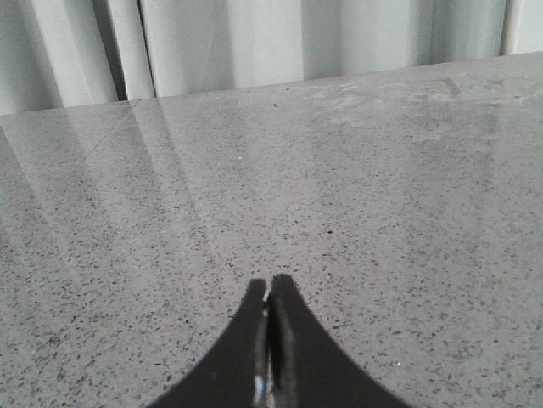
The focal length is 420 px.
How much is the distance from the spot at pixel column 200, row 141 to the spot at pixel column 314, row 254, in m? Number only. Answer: 0.246
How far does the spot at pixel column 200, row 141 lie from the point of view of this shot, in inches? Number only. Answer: 18.0
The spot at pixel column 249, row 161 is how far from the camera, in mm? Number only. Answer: 393
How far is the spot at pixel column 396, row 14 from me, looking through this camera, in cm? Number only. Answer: 60.3
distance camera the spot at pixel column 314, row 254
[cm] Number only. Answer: 25.5
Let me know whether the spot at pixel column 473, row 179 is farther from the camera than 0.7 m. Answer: No
